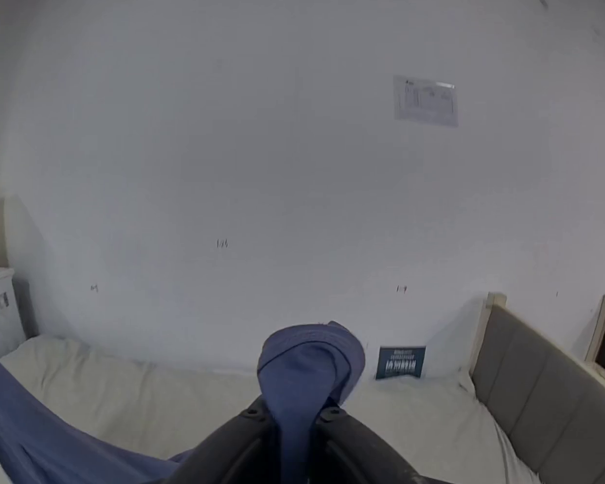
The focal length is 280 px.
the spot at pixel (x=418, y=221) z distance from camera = 0.85 m.
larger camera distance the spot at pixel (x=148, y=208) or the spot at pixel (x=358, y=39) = The spot at pixel (x=148, y=208).
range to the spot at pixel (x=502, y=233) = 0.83 m.
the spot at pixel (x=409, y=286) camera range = 0.88 m.
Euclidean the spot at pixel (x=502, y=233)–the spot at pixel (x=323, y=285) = 0.68 m.
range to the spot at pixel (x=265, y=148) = 0.87 m.
